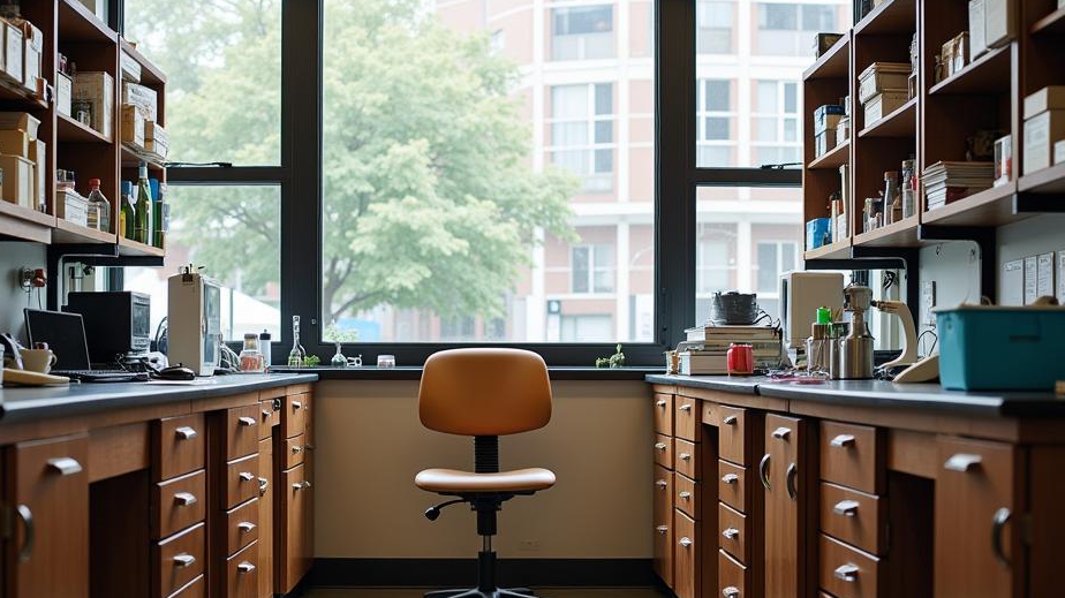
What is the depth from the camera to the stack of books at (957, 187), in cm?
349.2
